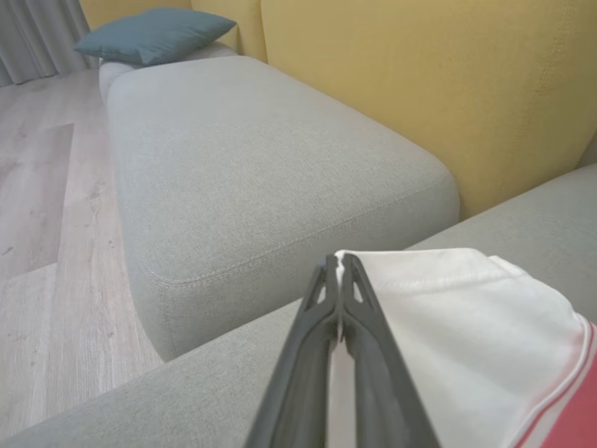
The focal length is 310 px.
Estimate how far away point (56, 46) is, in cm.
231.8
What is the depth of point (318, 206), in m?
0.46
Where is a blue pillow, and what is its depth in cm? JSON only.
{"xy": [151, 38], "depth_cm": 109.9}
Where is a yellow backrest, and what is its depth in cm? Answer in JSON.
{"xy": [488, 76], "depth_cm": 49.6}
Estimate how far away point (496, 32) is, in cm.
46.1
